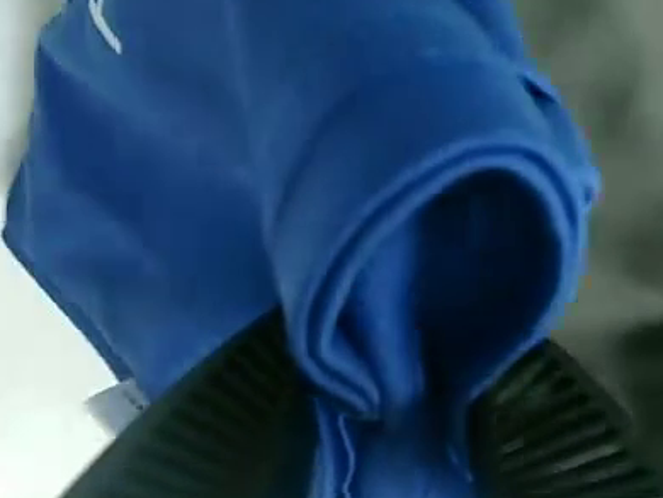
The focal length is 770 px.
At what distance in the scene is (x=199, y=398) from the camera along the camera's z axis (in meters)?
0.10

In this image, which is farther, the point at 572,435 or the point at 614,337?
the point at 614,337

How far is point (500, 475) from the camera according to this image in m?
0.09

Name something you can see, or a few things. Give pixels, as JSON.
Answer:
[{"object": "blue shirt", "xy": [264, 126]}]

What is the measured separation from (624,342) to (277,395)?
21.8cm

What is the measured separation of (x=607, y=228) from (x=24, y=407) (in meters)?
0.20

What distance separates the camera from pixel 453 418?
0.350ft

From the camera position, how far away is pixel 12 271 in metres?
0.23

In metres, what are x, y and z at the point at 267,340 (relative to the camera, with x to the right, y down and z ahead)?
(-0.009, 0.013, 0.114)

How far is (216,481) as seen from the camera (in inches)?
3.54

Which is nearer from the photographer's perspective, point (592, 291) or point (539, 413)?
point (539, 413)

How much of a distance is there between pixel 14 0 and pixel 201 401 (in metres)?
0.15

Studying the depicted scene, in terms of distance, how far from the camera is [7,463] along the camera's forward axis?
9.62 inches

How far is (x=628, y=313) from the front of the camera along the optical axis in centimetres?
28.6

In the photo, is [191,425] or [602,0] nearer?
[191,425]

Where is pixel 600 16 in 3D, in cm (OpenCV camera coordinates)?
(9.0, -7.8, 24.8)

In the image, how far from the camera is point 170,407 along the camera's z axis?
10.1 centimetres
